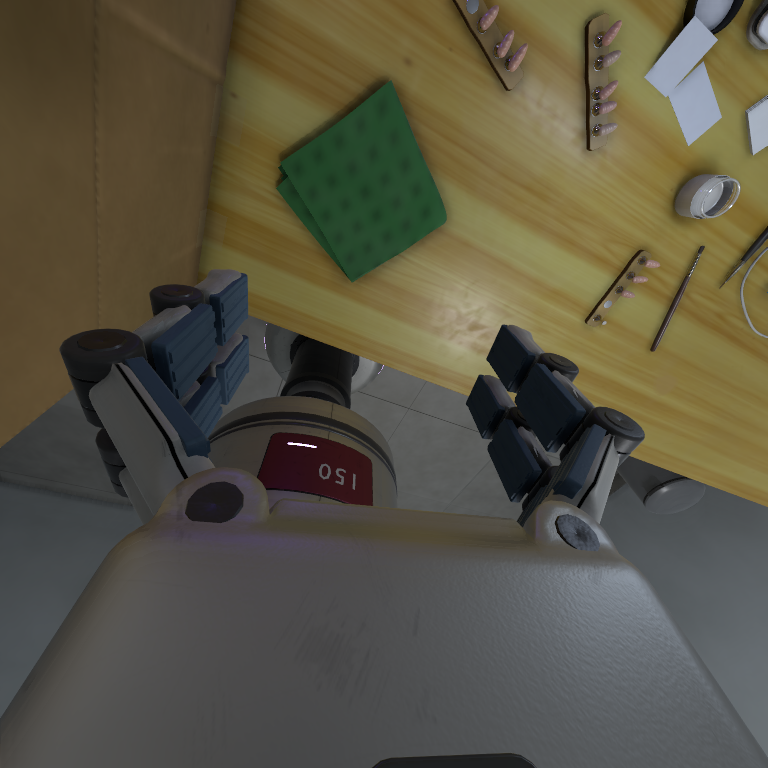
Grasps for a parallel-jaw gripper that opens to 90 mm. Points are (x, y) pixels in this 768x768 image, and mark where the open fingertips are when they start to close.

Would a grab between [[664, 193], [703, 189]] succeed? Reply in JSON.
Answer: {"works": true}

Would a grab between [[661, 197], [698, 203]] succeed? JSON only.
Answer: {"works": true}

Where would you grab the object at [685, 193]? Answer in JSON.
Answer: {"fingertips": [[668, 218], [706, 167]]}

